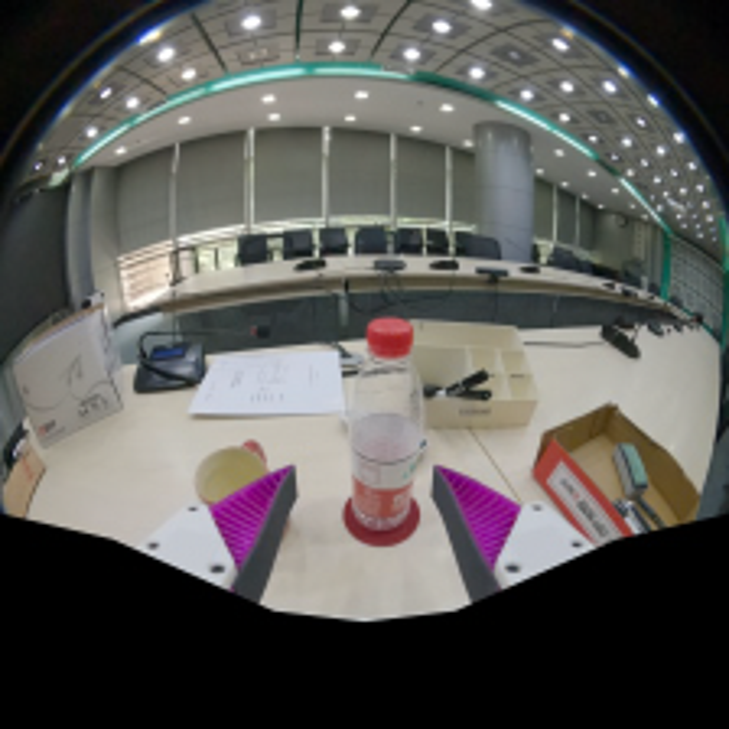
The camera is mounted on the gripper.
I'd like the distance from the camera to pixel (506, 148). roughly 2.920 meters
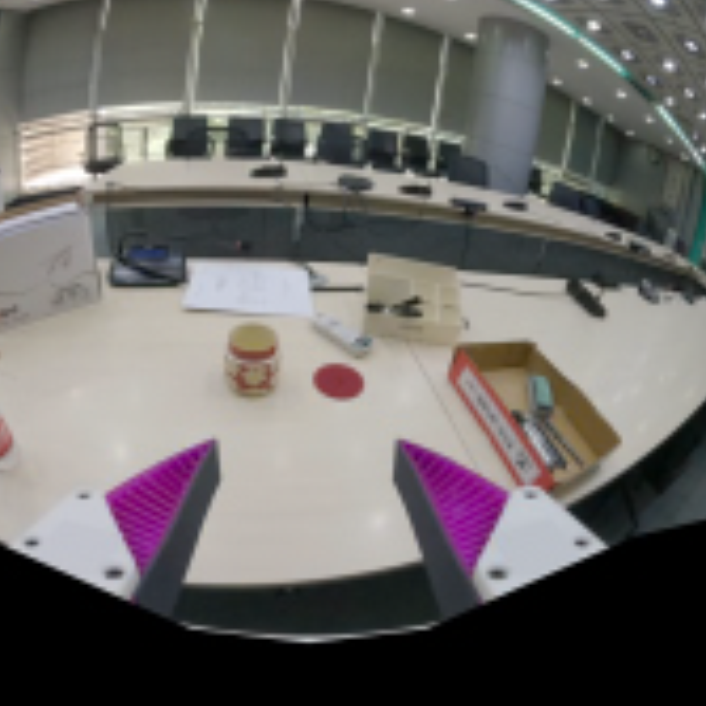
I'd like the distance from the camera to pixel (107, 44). roughly 2.629 meters
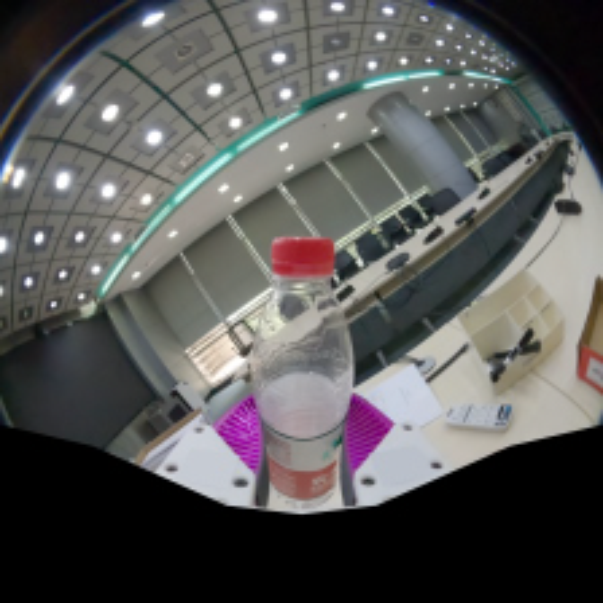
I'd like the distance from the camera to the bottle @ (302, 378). roughly 0.090 meters
